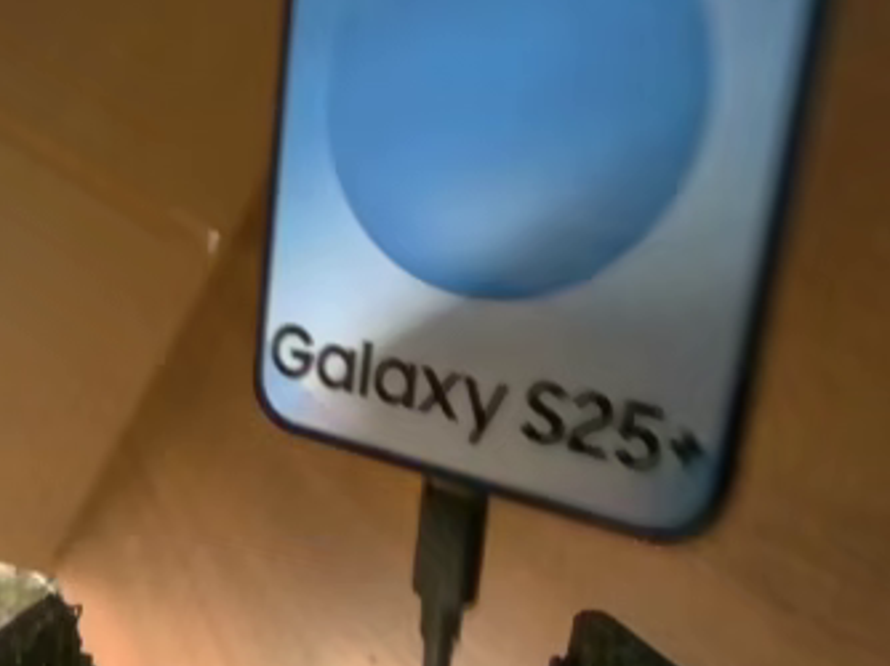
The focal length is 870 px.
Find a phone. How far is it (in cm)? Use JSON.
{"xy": [558, 1], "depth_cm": 11.4}
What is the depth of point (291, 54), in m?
0.135
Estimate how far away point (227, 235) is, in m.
0.892
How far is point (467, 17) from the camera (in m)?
0.120
